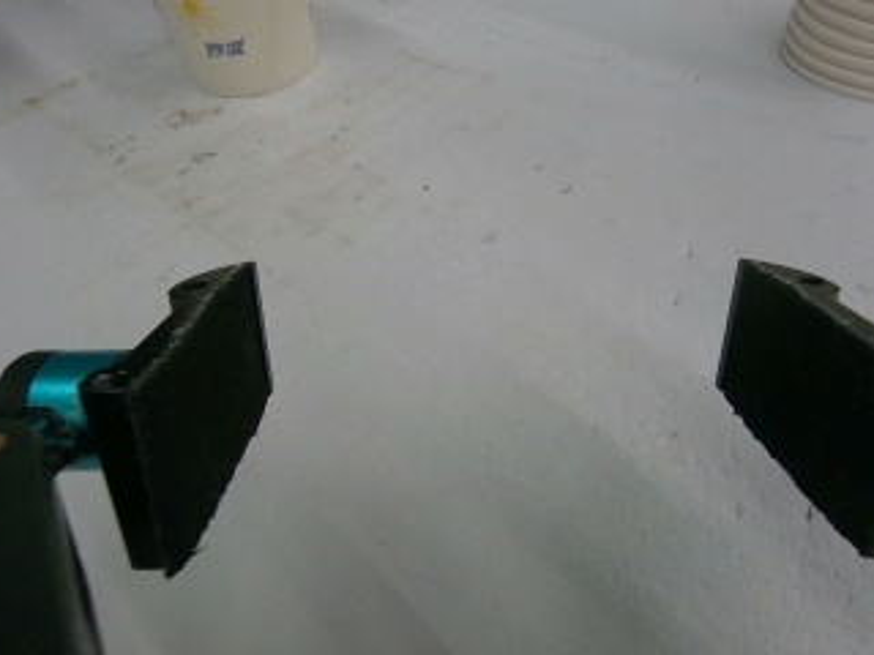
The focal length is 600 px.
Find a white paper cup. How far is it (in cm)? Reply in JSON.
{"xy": [244, 39], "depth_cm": 22.0}
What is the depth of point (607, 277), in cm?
15.8
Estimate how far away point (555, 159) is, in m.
0.195
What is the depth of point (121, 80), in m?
0.253
